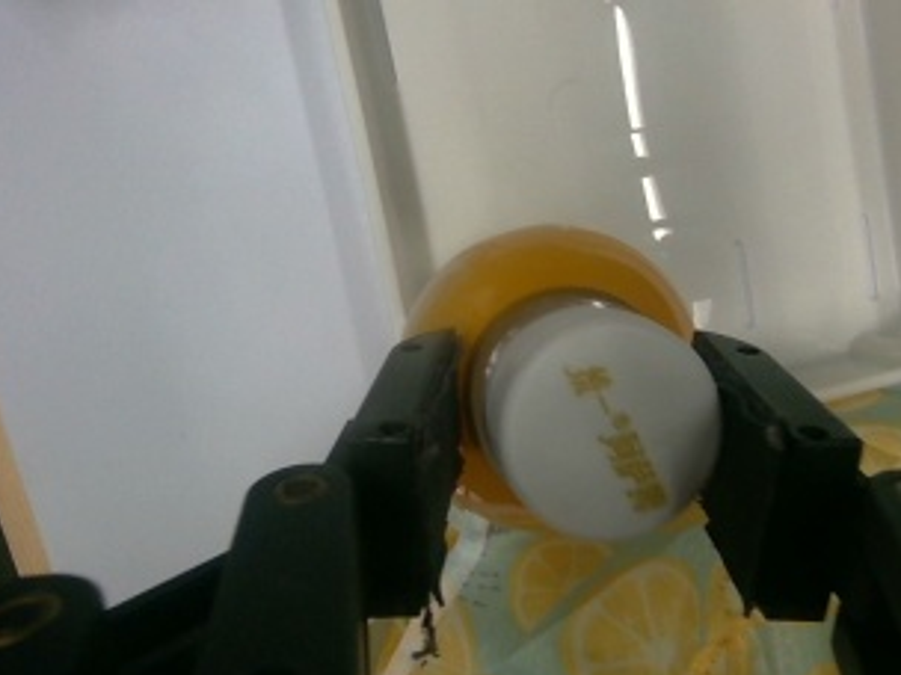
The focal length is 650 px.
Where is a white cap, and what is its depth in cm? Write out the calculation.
Position in the image: (600, 386)
Opposite edges: (484, 420), (718, 420)
Span in pixels = 718 - 484 = 234 px
Physical span ≈ 3.2 cm
Depth = focal length * physical span / span in pixels = 650 * 3.2 / 234 = 8.9 cm
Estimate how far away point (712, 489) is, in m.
0.093
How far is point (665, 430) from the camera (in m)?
0.087
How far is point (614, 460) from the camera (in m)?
0.086
